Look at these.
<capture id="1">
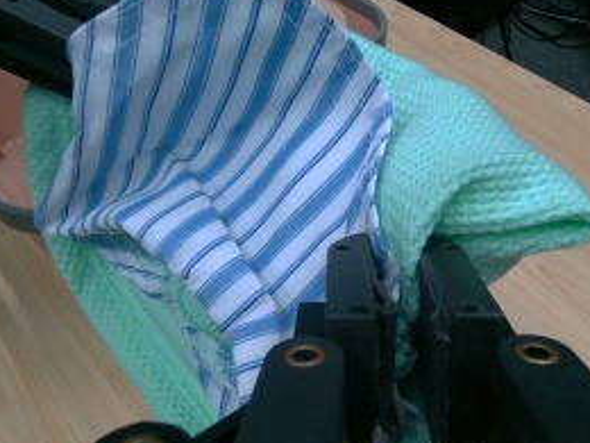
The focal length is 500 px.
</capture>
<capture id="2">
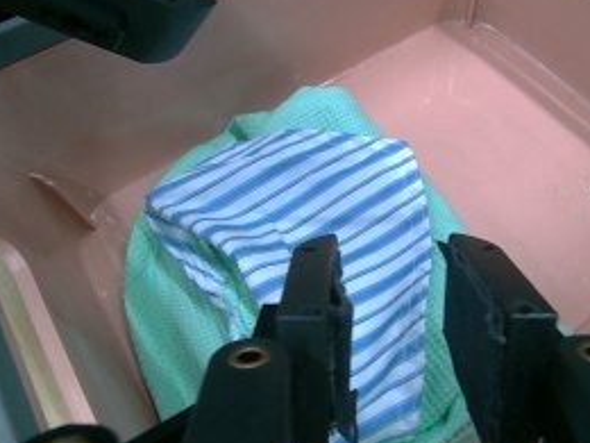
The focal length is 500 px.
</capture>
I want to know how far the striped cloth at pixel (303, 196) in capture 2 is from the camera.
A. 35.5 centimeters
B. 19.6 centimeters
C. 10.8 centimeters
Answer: B
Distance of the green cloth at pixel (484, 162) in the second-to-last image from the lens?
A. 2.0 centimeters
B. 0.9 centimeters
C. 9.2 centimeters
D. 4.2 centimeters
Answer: C
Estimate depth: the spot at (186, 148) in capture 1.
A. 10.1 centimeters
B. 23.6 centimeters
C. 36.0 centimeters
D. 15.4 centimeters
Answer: D
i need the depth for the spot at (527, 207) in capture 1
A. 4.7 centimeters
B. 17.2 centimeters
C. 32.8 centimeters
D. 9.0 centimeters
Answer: D
